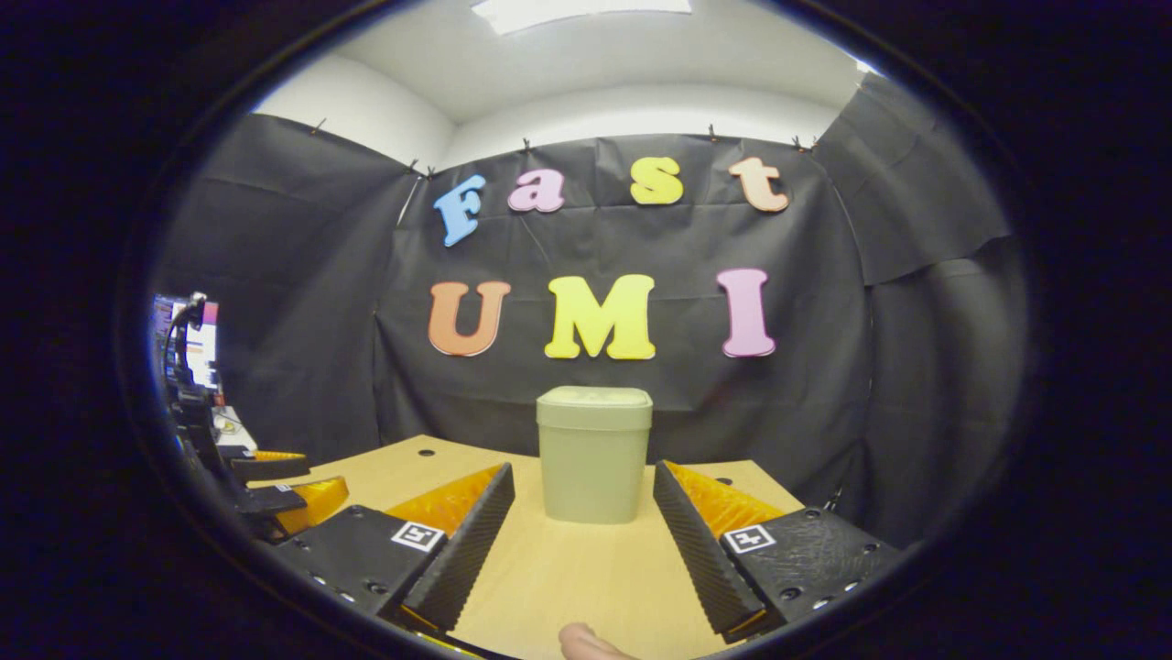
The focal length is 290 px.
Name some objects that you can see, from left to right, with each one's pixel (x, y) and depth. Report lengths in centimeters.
blue letter F: [455, 207]; 101.9 cm
light green trash bin: [593, 440]; 45.8 cm
yellow letter M: [623, 311]; 89.5 cm

